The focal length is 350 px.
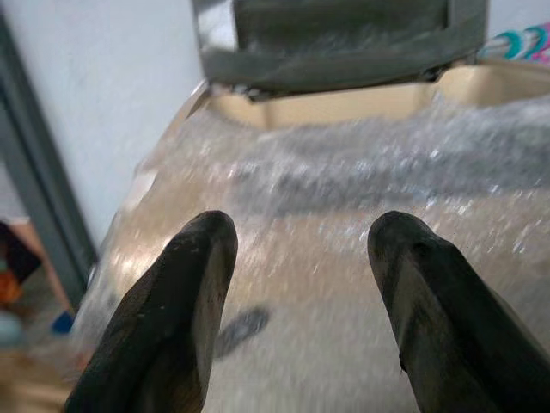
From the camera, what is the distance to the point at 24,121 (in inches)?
27.02

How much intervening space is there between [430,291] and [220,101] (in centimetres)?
53.2

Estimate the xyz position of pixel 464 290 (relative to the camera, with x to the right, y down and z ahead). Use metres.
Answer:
(0.034, 0.016, 0.063)

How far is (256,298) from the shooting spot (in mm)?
246

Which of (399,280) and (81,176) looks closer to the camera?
(399,280)

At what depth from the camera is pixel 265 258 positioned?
0.243 metres

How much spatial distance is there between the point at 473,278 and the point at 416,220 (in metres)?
0.028

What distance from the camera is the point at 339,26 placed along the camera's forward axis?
53.1 cm

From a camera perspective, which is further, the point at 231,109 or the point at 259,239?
the point at 231,109

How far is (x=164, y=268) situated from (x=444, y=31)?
0.601 m

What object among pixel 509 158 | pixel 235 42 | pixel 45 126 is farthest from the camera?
pixel 45 126

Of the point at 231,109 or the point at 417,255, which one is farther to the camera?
the point at 231,109

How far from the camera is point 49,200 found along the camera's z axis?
29.54 inches

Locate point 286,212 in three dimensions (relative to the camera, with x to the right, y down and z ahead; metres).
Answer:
(0.006, 0.007, 0.246)

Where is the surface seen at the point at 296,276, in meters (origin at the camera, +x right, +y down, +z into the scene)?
(0.012, 0.051, 0.242)

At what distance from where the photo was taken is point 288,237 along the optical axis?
24.2 centimetres

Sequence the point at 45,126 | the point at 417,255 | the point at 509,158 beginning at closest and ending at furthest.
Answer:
1. the point at 417,255
2. the point at 509,158
3. the point at 45,126

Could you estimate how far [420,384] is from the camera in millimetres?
72

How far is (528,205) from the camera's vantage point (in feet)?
0.755

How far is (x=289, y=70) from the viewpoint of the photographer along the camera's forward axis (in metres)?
0.549

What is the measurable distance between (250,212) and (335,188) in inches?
2.47

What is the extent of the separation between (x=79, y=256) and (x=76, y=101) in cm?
34.9

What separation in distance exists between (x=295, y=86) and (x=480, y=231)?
0.400 metres
